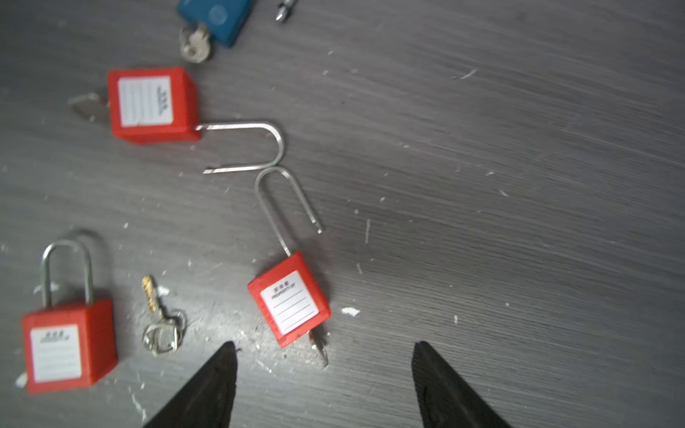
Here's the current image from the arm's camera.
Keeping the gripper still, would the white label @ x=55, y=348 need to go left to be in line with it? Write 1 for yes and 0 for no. 0
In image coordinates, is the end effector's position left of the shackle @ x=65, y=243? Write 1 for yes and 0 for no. 0
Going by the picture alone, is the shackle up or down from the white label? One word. up
